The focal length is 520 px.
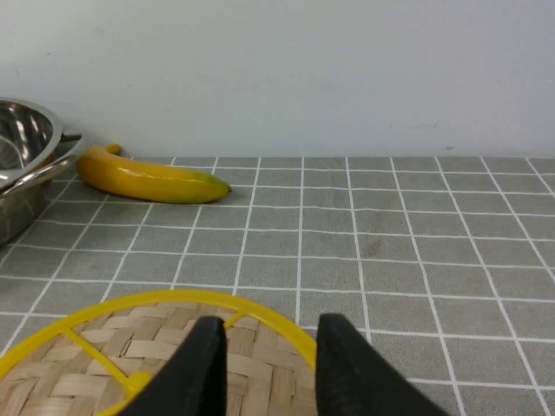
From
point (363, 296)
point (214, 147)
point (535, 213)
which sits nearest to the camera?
point (363, 296)

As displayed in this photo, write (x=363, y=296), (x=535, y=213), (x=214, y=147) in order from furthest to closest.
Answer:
(x=214, y=147) → (x=535, y=213) → (x=363, y=296)

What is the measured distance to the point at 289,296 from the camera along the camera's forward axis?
37.7cm

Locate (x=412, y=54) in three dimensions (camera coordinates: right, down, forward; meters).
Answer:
(0.127, -0.146, 0.508)

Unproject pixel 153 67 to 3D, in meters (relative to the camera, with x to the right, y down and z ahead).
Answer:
(-0.125, -0.141, 0.525)

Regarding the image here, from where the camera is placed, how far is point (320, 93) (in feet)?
1.750

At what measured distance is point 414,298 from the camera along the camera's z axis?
375 mm

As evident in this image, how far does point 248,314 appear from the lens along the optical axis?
13.53 inches

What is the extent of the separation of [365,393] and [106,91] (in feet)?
1.707

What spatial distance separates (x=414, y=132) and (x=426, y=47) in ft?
0.291

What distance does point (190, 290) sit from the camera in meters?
0.366

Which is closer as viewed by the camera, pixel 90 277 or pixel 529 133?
pixel 90 277

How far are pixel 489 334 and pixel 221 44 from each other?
34.8 cm

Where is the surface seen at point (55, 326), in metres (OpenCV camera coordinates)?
(-0.143, 0.077, 0.332)

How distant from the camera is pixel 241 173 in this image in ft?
1.783

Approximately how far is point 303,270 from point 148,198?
166 mm

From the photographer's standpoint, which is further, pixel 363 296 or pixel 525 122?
pixel 525 122

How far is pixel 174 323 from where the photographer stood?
0.329 metres

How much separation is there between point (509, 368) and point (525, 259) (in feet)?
0.394

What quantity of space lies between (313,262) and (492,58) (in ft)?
0.888

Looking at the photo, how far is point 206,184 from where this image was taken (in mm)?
466

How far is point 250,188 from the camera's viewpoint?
0.514 m
